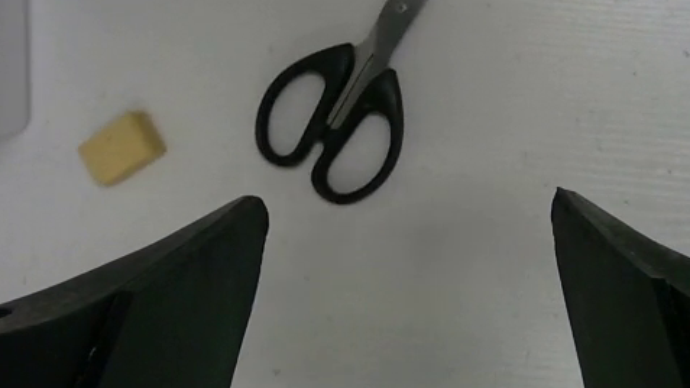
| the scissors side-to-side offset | left: 2.2 cm |
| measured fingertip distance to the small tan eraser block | 16.7 cm |
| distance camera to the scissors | 24.2 cm |
